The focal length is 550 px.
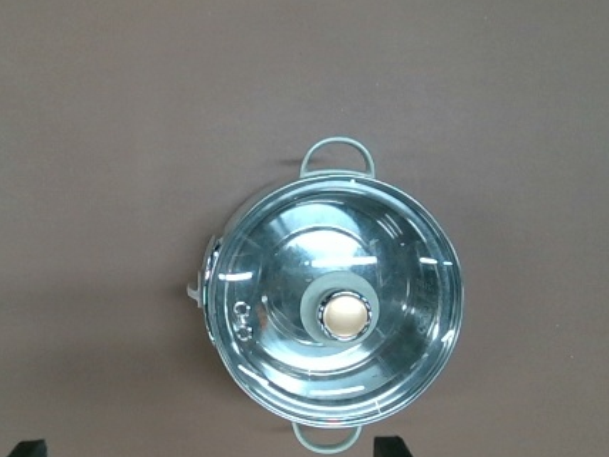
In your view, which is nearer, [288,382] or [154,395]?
[288,382]

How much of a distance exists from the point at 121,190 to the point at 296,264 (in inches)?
8.61

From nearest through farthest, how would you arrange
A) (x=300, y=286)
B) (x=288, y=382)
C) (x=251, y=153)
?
(x=288, y=382) < (x=300, y=286) < (x=251, y=153)

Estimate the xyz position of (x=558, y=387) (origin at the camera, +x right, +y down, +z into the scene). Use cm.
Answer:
(30.5, 19.3, 68.9)

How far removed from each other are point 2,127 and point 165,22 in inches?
8.76

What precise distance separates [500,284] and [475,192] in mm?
112

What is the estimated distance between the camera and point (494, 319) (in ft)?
2.217

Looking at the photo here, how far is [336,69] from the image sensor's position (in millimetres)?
639

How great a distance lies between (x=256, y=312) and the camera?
0.570m

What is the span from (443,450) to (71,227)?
518 millimetres

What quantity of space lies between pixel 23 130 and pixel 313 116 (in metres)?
0.333

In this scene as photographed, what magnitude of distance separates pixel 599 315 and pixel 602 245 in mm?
84

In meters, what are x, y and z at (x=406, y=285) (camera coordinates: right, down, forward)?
(0.106, 0.060, 0.594)

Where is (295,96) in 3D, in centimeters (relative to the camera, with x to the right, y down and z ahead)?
(-1.2, -15.1, 63.6)

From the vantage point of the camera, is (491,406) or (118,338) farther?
(491,406)

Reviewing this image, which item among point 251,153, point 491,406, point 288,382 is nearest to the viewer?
point 288,382

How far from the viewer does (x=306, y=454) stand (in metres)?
0.660

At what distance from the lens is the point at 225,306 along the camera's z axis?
526 millimetres

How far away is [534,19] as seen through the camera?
2.169 feet

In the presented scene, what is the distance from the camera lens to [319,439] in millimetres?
652

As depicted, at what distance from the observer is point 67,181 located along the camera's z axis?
0.612 metres

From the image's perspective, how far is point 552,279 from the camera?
0.681 meters

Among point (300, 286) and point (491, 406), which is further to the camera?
point (491, 406)
